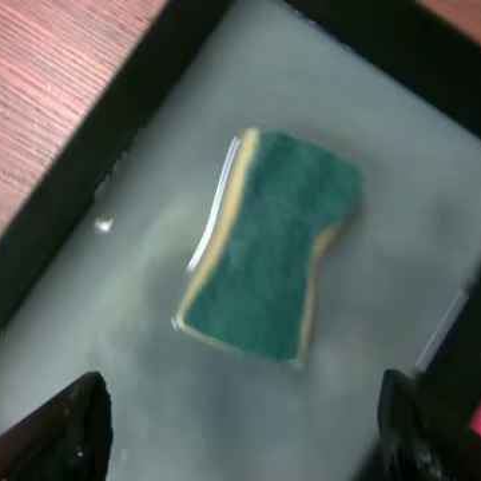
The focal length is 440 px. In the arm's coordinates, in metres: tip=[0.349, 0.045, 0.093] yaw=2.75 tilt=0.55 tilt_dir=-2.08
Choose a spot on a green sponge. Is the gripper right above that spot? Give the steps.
Green sponge: at (293, 187)
Spot straight below the gripper: (230, 345)
Gap right in the picture: about 0.024 m
Gap up in the picture: about 0.062 m
Picture right, in the arm's axes = (cos(yaw), sin(yaw)) = (cos(2.75), sin(2.75)) = (-0.924, 0.382)
Picture up, in the arm's axes = (-sin(yaw), cos(yaw)) = (-0.382, -0.924)
Move = gap right * picture right + gap up * picture up = 0.024 * (-0.924, 0.382) + 0.062 * (-0.382, -0.924) = (-0.046, -0.048) m
Target = tip + move = (0.349, 0.045) + (-0.046, -0.048) = (0.303, -0.003) m
Distance to move = sqrt((-0.046)^2 + (-0.048)^2) = 0.066 m
Lined up (within 0.02 m)? 0.066 >= 0.02, so no
